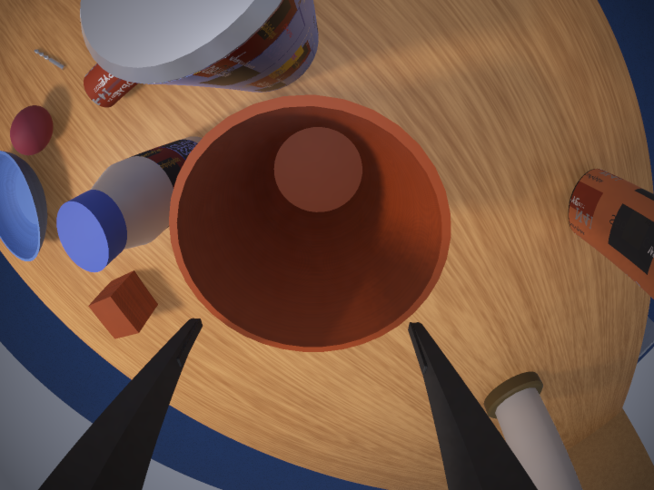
the cube at (123, 306) camera range: 20cm.
the ball at (31, 130) range from camera: 13cm.
more distant: the can at (203, 41) or the cup at (310, 223): The cup.
the bottle at (123, 206) depth estimate: 9cm.
larger camera distance pixel (280, 357) or pixel (516, 254): Pixel (280, 357).
